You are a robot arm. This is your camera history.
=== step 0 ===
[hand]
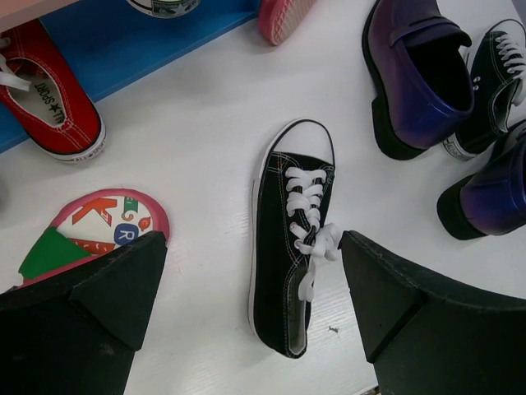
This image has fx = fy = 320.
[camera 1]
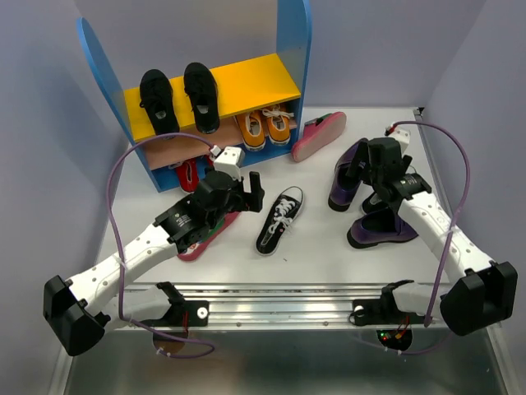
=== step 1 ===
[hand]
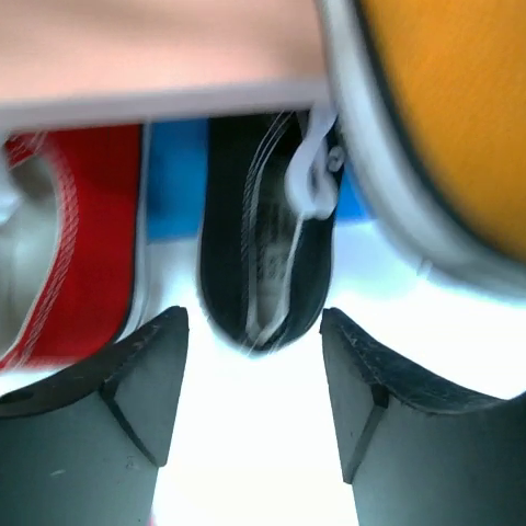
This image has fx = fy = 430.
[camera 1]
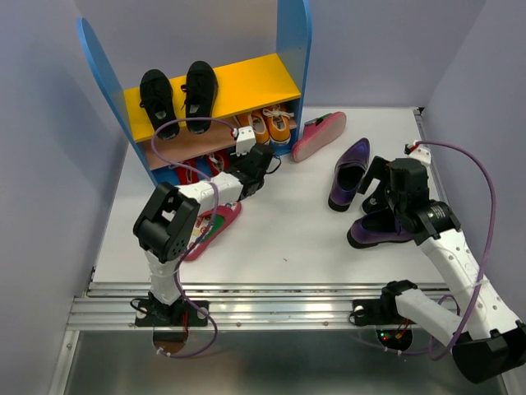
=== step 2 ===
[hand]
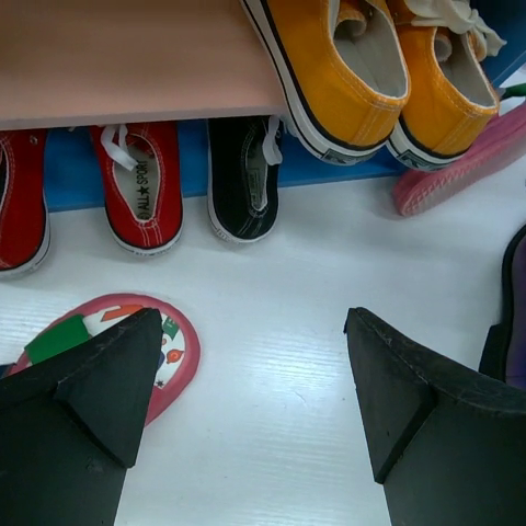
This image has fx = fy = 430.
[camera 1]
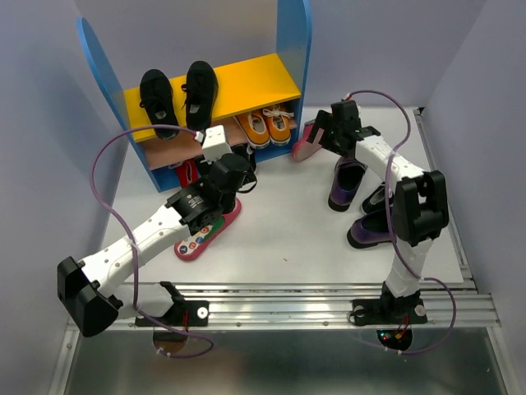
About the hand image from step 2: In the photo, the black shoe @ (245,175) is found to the left of the gripper.
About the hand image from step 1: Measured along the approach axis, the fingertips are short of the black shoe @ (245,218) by 0.04 metres.
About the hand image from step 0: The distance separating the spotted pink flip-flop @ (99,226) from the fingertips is 0.21 metres.
